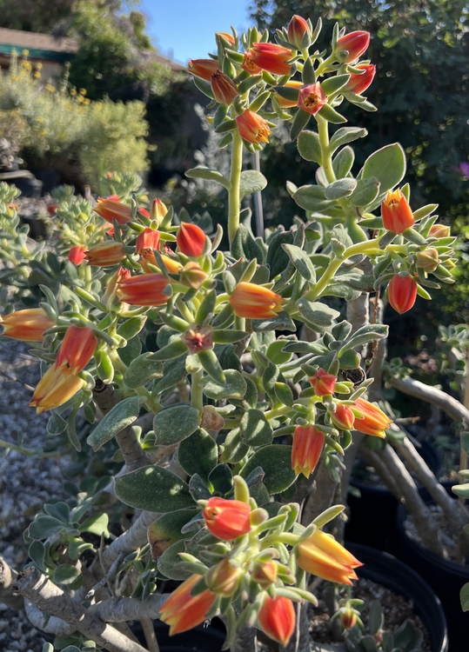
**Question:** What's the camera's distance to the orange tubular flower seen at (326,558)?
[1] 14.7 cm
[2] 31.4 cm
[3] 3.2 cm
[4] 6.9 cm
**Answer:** [2] 31.4 cm

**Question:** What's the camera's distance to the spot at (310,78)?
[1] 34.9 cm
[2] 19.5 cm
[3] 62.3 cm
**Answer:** [1] 34.9 cm

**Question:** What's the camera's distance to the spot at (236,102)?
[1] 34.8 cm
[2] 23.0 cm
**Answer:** [1] 34.8 cm

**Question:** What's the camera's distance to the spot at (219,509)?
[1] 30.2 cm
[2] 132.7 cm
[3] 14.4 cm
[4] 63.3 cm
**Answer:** [1] 30.2 cm

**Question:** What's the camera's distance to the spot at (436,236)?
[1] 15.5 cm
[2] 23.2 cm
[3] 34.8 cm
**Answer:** [3] 34.8 cm

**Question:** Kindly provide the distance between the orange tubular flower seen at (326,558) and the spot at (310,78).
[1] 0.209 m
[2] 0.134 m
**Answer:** [1] 0.209 m

